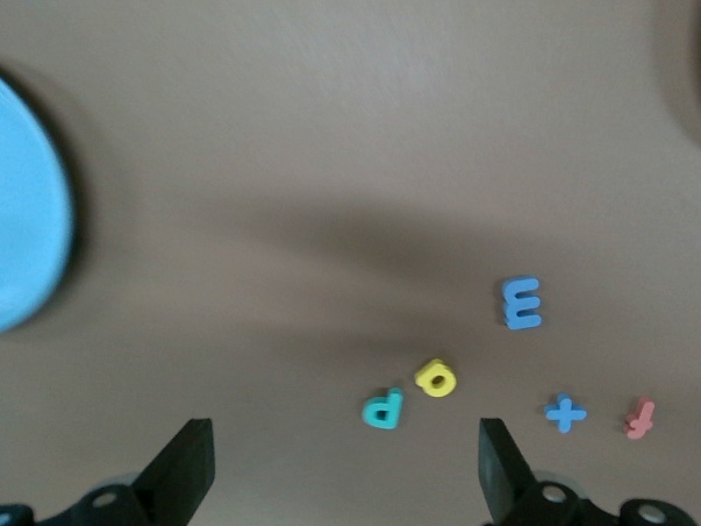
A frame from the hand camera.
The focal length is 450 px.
the blue plate @ (x=35, y=189) approach-axis distance ahead of gripper: 0.136 m
side shift to align with the blue plate @ (x=35, y=189): left: 0.212 m
